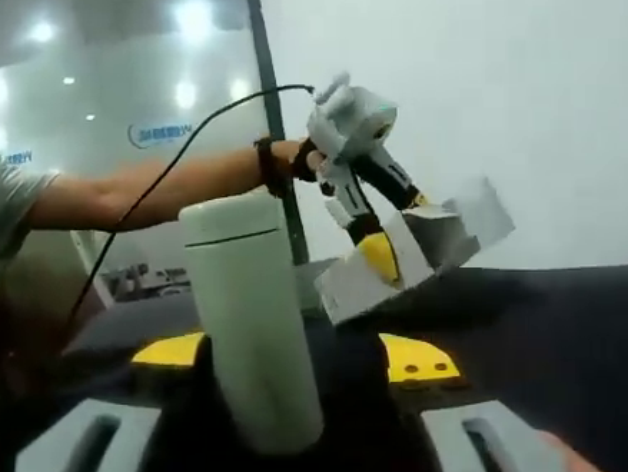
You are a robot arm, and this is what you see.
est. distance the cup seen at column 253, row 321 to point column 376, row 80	24.7 inches.
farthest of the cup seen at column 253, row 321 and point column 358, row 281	Point column 358, row 281.
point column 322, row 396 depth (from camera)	8.7 inches.
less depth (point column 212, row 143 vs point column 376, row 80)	Point column 376, row 80.
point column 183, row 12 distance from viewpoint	37.1 inches.
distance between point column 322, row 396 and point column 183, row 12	55.7 inches.
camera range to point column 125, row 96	34.4 inches.
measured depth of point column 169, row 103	37.4 inches.
